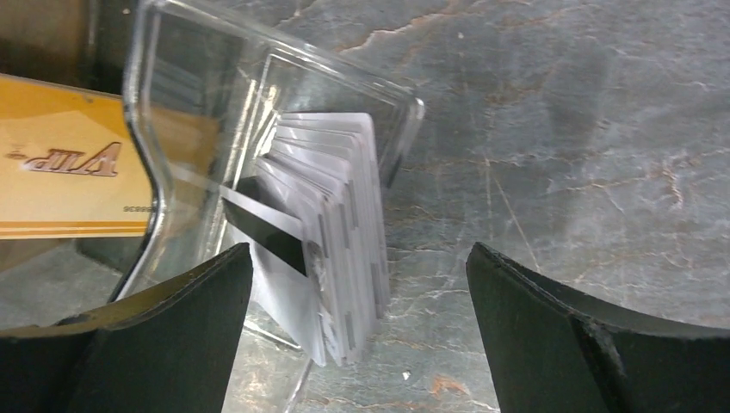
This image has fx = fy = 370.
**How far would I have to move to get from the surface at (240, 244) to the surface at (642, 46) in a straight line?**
A straight line from the surface at (240, 244) to the surface at (642, 46) would be 16.5 cm long.

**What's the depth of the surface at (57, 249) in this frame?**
The depth of the surface at (57, 249) is 21.1 cm.

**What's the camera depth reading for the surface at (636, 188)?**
The surface at (636, 188) lies at roughly 14.9 cm from the camera.

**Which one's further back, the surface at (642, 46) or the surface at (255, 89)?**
Ranking the surface at (642, 46) and the surface at (255, 89) by depth, the farther comes out as the surface at (255, 89).

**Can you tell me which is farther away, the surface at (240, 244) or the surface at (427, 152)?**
Given the surface at (240, 244) and the surface at (427, 152), the farther one from the lens is the surface at (427, 152).

